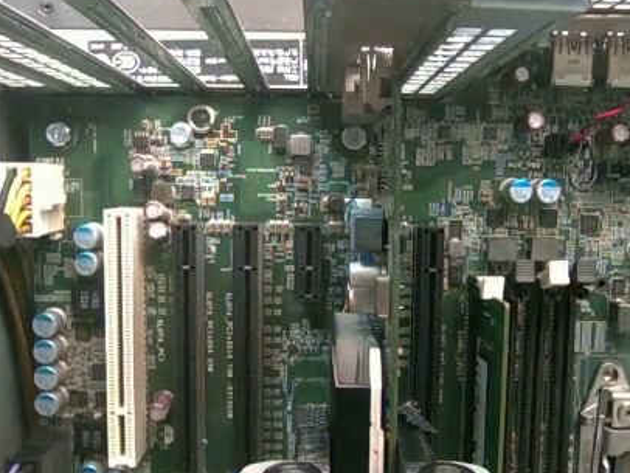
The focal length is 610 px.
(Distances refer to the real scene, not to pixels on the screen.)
| the spot at pixel (x=562, y=295) ↔ the spot at pixel (x=458, y=196) distance | 0.049 m. |
| more distant: the spot at pixel (x=45, y=47) or the spot at pixel (x=562, y=295) | The spot at pixel (x=562, y=295). |
| the spot at pixel (x=22, y=428) depth (from camera) | 0.217 m. |
| camera range to the spot at pixel (x=512, y=0) | 0.099 m. |
| the spot at pixel (x=458, y=196) depth value | 0.210 m. |
| the spot at pixel (x=225, y=421) camera range | 0.215 m. |
| the spot at pixel (x=65, y=81) depth from viewpoint | 0.184 m. |
